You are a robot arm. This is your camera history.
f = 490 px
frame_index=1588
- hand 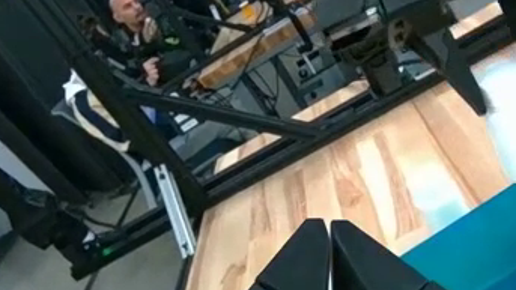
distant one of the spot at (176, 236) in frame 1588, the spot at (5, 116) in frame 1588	The spot at (5, 116) in frame 1588
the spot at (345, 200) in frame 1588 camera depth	60.4 centimeters
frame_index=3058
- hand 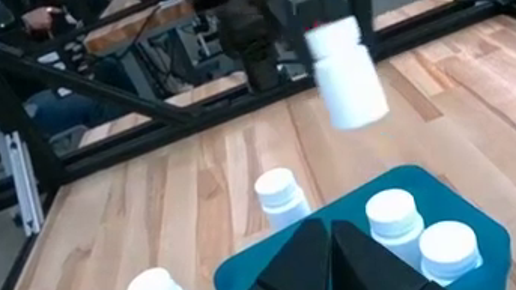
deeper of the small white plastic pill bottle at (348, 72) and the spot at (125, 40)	The spot at (125, 40)
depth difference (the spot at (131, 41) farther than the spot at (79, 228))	106.8 centimeters
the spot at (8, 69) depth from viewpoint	68.9 centimeters
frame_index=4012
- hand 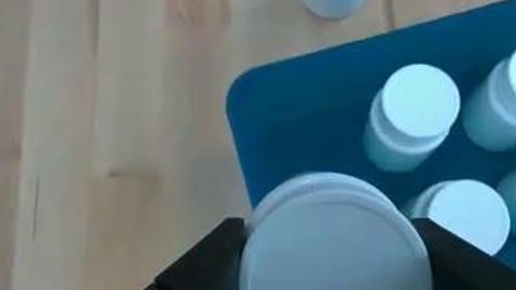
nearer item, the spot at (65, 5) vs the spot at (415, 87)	The spot at (415, 87)
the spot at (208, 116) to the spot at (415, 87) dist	13.4 centimeters
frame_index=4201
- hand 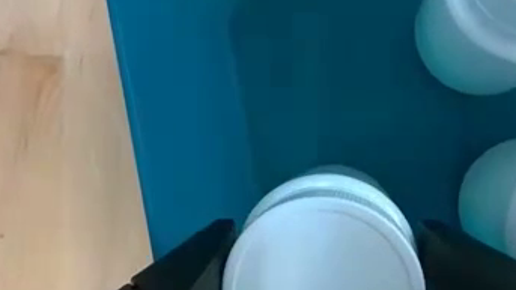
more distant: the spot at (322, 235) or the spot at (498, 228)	The spot at (498, 228)
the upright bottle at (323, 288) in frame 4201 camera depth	8.1 centimeters
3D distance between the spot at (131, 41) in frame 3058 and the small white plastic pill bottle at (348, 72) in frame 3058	150.7 centimeters
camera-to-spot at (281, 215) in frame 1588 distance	66.5 centimeters
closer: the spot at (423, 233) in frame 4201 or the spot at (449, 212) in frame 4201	The spot at (423, 233) in frame 4201
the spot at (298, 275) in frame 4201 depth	8.2 centimeters
